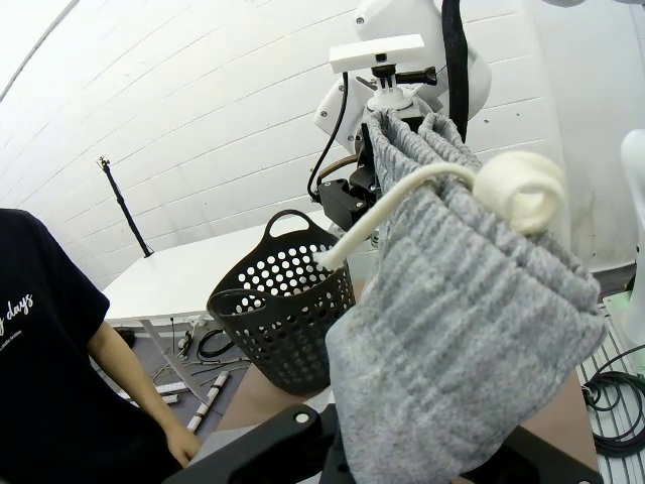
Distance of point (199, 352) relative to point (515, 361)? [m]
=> 2.603 m.
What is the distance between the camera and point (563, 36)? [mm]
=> 1161 mm.
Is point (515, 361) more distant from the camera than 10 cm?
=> No.
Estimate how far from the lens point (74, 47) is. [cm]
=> 172.2 cm.
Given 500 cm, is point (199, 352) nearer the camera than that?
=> Yes.
